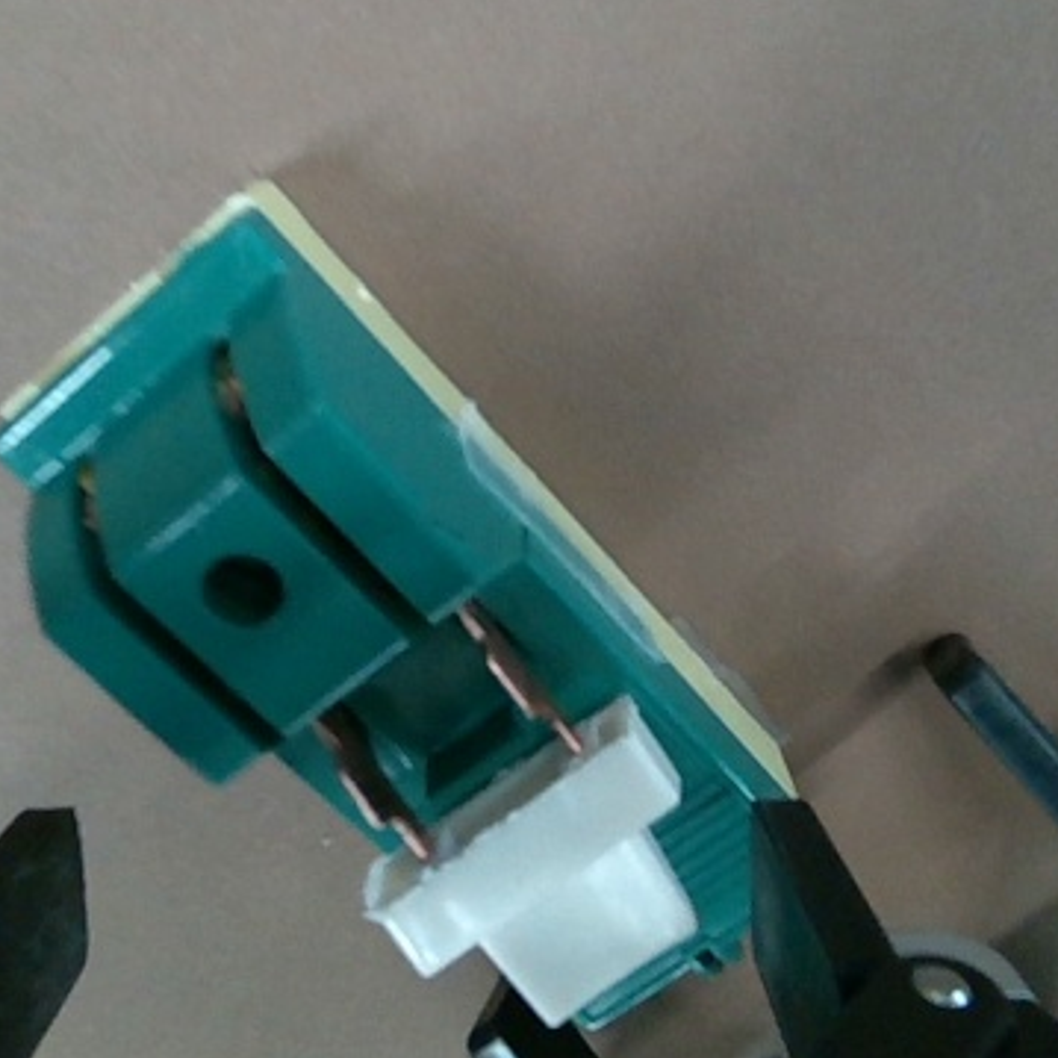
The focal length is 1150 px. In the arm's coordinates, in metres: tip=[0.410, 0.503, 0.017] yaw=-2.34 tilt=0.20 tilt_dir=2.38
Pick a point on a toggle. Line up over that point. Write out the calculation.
Toggle: pixel (546, 876)
Going straight down, the gripper lands at: (418, 823)
Gap right in the image: about 0.017 m
Gap up in the image: about 0.014 m (measured parallel to the ground, though from here the point appears below the landing spot)
Image right, in the arm's axes = (cos(yaw), sin(yaw)) = (cos(-2.34), sin(-2.34)) = (-0.696, -0.718)
Image up, in the arm's axes = (-sin(yaw), cos(yaw)) = (0.718, -0.696)
Move = gap right * image right + gap up * image up = 0.017 * (-0.696, -0.718) + 0.014 * (0.718, -0.696) = (-0.002, -0.022) m
Target = tip + move = (0.410, 0.503) + (-0.002, -0.022) = (0.408, 0.481) m
Length of the move = sqrt((-0.002)^2 + (-0.022)^2) = 0.022 m
Lined up to begin with (within 0.02 m)? 0.022 >= 0.02, so no
